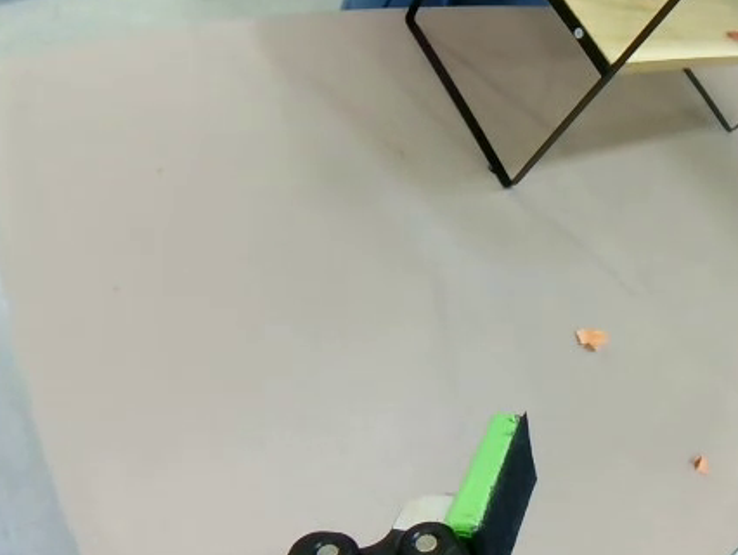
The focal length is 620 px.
Query: Point (653, 163) closer than point (472, 273)? True or false?
Result: False
Query: At what distance from the camera does point (265, 352) appear?
Result: The camera is 42.2 cm from point (265, 352).
Query: Point (194, 51) is how far from the camera?
Result: 52.8 cm or so.
Query: checking depth order, point (208, 316) or point (144, 476) nearer the camera?
Result: Going with point (144, 476).
